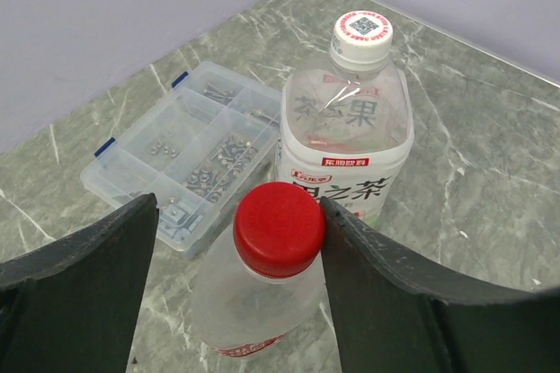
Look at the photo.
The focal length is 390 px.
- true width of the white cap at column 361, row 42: 0.028 metres
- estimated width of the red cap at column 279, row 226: 0.029 metres
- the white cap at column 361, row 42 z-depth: 0.189 metres
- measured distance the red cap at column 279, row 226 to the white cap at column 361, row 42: 0.110 metres
